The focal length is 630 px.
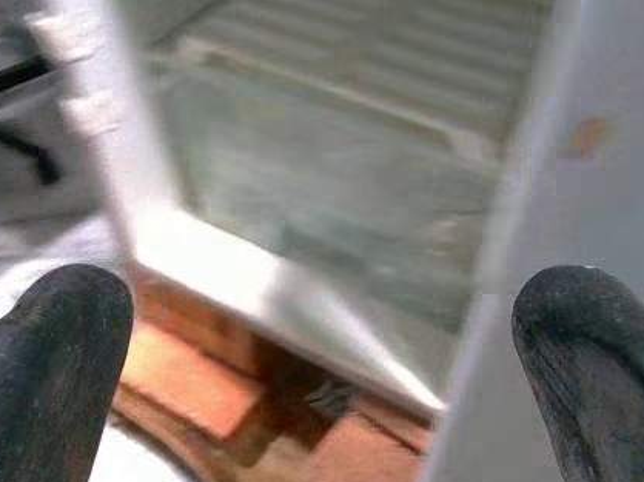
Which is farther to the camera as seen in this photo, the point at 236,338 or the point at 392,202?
the point at 236,338

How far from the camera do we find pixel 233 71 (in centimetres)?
53.4

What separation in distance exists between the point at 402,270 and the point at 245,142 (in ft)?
0.63

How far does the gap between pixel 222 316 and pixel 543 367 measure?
0.66 meters

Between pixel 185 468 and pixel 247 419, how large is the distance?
105 millimetres

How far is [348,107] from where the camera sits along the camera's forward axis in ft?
1.61

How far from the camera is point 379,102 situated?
478 mm

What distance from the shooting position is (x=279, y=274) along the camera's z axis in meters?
0.68

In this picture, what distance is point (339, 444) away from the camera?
2.010ft

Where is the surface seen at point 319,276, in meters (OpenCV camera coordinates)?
(-0.003, 0.039, 0.675)

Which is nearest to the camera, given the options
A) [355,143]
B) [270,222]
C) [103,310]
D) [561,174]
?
[103,310]

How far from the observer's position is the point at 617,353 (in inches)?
2.98

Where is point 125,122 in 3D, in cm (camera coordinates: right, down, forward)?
(-18.9, -11.4, 59.4)

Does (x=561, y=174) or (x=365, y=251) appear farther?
(x=365, y=251)

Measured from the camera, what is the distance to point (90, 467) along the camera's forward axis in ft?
0.28

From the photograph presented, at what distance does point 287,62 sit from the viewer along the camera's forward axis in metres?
0.52

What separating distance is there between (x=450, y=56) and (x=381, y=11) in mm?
89

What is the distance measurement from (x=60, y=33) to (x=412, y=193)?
0.31 meters

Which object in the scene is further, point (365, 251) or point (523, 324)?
point (365, 251)

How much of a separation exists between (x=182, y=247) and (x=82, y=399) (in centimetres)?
64.3

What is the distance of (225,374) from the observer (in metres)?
0.80

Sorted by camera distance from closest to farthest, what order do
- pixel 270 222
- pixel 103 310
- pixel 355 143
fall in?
pixel 103 310 < pixel 355 143 < pixel 270 222

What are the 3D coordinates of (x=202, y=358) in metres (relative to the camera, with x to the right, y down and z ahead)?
(-0.159, 0.156, 0.813)
